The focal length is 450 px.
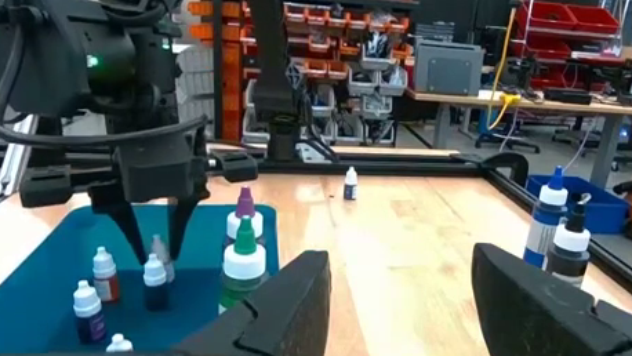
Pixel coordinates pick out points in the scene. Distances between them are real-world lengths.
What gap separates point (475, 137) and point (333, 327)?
3.37 meters

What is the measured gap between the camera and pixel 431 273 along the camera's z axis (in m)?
0.47

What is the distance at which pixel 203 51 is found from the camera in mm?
2667

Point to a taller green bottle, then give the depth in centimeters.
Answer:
[243, 265], 29.8 centimeters

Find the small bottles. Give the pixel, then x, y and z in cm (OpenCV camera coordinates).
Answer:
[93, 309], at (-16.6, 9.9, 34.9)

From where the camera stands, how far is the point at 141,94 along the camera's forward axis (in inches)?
13.50

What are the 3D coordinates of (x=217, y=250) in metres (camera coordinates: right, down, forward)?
(-0.099, 0.074, 0.464)

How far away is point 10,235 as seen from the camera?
52.2 cm

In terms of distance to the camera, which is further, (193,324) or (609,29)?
(609,29)

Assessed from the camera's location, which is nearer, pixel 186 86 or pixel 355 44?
pixel 355 44

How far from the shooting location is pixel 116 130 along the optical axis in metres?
0.34

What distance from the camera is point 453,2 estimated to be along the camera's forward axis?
12.917ft

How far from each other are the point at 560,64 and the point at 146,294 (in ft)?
11.97

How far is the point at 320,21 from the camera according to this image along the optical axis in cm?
214.6

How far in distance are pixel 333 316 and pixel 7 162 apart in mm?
526

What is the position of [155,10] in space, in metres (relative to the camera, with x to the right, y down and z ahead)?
(-0.114, -0.120, 0.332)

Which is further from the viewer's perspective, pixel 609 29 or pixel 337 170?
pixel 609 29

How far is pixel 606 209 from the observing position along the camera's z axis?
96.43 inches

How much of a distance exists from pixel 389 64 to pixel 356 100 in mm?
261
